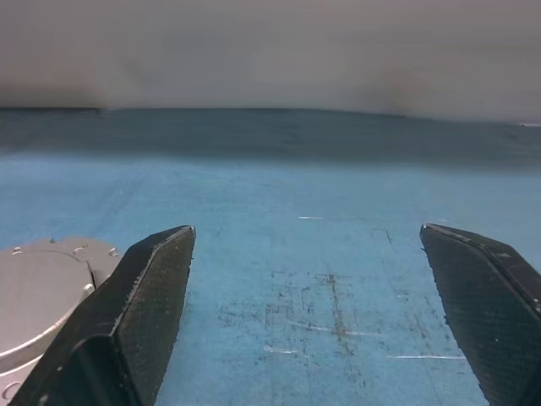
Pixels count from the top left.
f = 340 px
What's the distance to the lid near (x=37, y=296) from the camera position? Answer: It's 13.0 centimetres away.
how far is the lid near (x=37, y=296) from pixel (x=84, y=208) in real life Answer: Close to 14.3 centimetres.
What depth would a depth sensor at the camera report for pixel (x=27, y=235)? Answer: That's 22.7 centimetres.
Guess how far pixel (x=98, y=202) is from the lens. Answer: About 26.6 centimetres from the camera.
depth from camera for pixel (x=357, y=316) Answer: Approximately 18.0 centimetres.
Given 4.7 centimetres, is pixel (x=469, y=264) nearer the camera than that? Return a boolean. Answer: false
